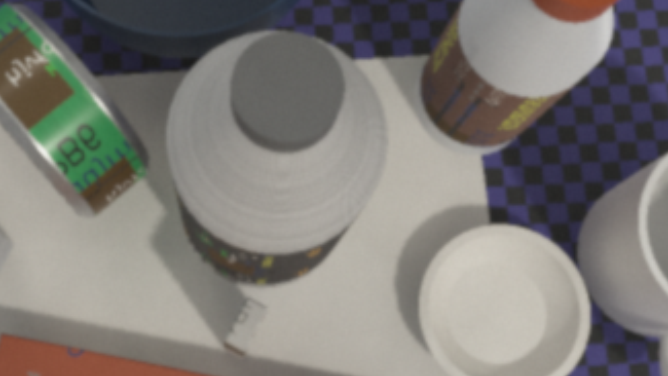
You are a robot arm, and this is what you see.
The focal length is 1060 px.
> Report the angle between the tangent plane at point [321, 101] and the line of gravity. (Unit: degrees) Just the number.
90
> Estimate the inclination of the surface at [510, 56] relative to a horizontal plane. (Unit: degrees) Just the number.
68
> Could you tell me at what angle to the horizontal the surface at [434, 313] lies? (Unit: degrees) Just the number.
50
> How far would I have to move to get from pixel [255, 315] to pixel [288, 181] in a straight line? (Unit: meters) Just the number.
0.089
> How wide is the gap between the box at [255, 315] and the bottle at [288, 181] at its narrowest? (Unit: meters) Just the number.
0.010
